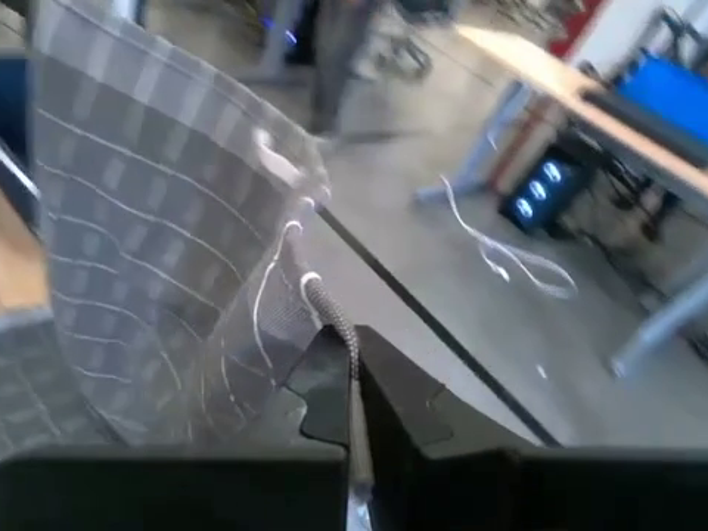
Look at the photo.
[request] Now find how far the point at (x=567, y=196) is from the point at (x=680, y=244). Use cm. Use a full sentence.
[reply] The segment joining the point at (x=680, y=244) and the point at (x=567, y=196) has a length of 110.5 centimetres.
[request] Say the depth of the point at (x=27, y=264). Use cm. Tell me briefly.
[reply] The point at (x=27, y=264) sits 51.7 centimetres from the camera.
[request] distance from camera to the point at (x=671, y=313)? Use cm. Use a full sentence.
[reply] The distance from the camera to the point at (x=671, y=313) is 227.4 centimetres.
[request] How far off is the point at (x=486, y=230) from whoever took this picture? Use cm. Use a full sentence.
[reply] The distance between the lens and the point at (x=486, y=230) is 265.8 centimetres.
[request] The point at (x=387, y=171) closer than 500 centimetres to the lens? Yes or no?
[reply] yes
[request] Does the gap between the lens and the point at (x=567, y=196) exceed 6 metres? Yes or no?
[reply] no
